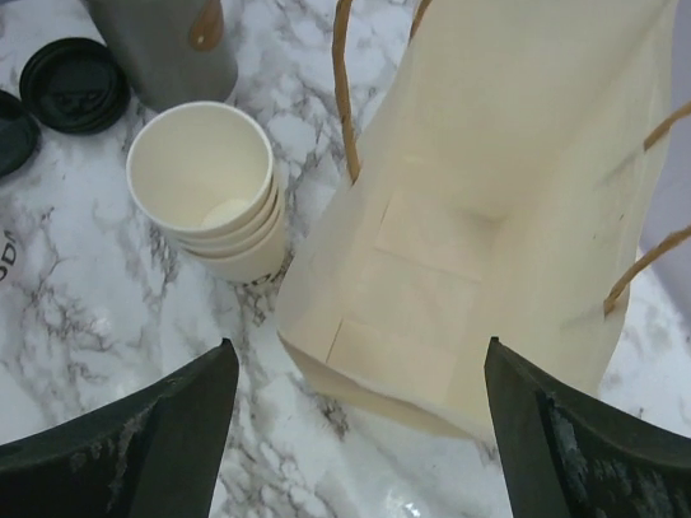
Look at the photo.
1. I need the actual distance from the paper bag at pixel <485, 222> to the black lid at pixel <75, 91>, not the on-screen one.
41.2 cm
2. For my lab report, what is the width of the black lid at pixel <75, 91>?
9.7 cm
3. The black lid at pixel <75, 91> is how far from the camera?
47.3 cm
